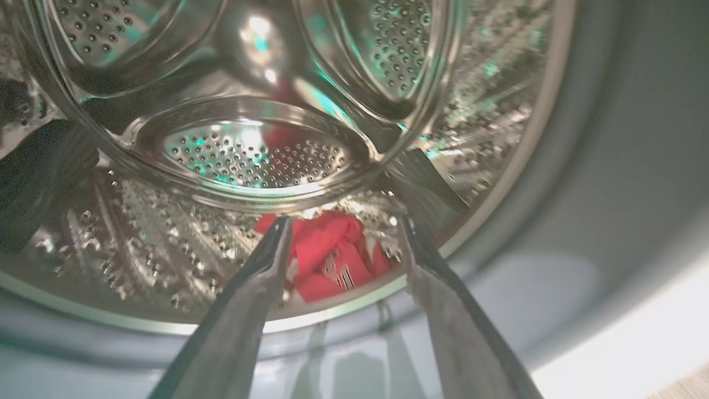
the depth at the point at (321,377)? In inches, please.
7 inches
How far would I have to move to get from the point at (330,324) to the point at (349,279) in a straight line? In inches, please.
2 inches
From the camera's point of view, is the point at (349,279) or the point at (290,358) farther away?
the point at (349,279)
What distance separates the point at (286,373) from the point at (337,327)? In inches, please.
2 inches
